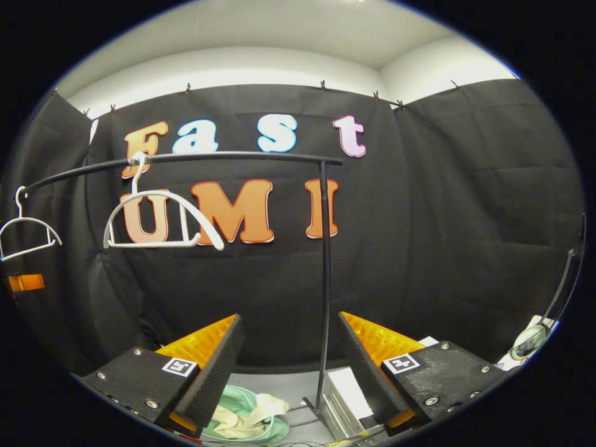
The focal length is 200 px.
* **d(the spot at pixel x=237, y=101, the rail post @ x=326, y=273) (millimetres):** 1082
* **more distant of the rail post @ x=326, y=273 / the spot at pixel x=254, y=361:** spot at pixel x=254, y=361
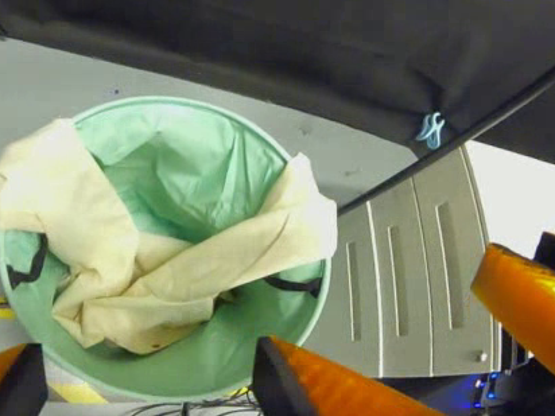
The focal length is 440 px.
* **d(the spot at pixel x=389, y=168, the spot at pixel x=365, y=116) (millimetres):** 195
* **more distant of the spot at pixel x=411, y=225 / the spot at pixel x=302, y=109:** spot at pixel x=302, y=109
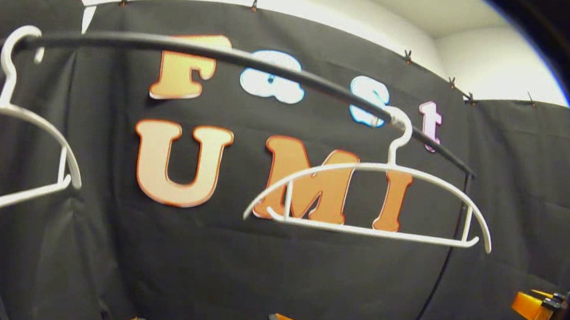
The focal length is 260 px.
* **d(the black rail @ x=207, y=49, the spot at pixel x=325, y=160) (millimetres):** 754
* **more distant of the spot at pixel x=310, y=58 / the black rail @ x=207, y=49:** spot at pixel x=310, y=58
